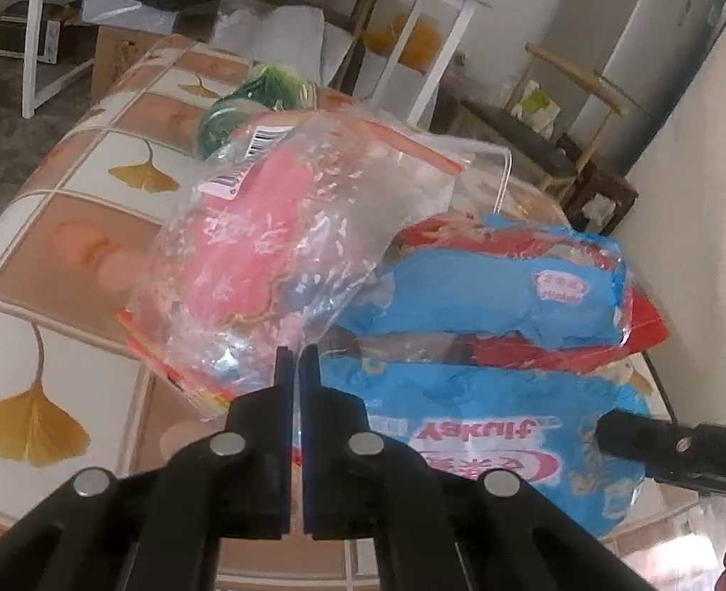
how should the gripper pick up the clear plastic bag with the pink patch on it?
pinch a loose fold of the plastic and lift it slowly, since it's thin and slippery.
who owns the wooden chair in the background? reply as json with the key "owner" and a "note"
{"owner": null, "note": "can't tell from a photo"}
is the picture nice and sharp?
not really, it's a bit soft and smeary
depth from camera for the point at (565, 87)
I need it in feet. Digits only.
6.0
